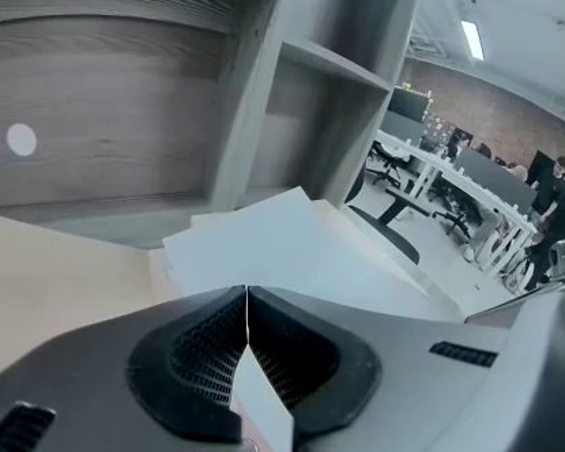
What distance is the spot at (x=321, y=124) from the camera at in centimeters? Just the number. 42.3
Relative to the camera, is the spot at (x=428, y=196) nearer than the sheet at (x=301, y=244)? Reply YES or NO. NO.
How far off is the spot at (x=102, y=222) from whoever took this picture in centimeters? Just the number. 23.4
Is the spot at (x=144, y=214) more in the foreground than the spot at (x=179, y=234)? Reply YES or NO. NO.
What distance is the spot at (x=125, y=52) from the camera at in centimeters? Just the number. 15.3
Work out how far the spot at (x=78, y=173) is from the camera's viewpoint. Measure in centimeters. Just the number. 21.4
